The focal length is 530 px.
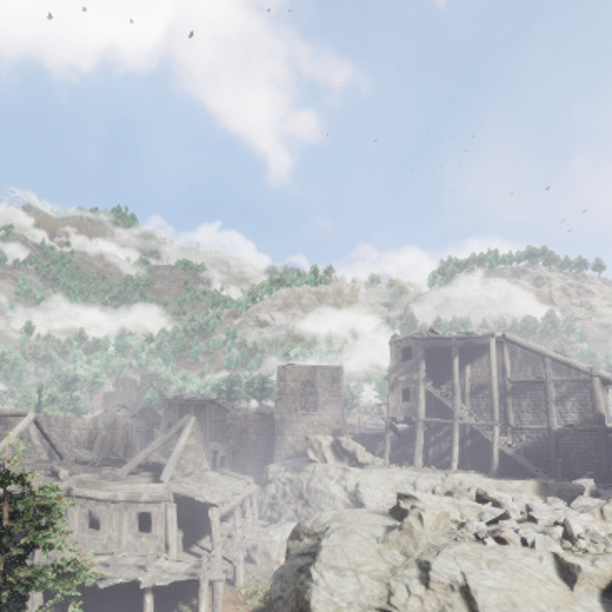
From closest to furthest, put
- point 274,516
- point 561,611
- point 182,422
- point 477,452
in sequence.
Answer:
point 561,611
point 182,422
point 274,516
point 477,452

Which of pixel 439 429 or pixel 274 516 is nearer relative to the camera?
pixel 274 516

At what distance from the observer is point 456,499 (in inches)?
501

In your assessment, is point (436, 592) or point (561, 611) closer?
point (561, 611)

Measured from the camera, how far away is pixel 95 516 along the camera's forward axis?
24728mm

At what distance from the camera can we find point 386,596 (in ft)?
29.8

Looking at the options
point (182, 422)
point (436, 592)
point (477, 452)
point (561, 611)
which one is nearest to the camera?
point (561, 611)

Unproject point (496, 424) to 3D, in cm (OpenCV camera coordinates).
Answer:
(1116, 737, 3246)

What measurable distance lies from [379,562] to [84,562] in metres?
8.06

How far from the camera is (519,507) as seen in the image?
1261 centimetres

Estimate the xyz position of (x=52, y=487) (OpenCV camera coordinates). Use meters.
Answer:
(-6.83, 4.98, 13.37)

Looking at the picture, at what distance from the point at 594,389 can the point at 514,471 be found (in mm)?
6621

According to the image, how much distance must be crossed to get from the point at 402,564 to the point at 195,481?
61.4ft

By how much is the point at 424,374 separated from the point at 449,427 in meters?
4.03

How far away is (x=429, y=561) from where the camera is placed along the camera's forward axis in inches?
370

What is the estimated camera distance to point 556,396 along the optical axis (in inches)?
1307

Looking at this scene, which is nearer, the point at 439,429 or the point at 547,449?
the point at 547,449

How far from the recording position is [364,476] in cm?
3069

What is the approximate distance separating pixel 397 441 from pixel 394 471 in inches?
218

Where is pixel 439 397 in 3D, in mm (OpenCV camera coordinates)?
(8416, 6237, 34864)

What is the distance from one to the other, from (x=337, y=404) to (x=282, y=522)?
17.8 meters

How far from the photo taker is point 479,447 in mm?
34762

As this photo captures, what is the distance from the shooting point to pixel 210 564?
20.5m
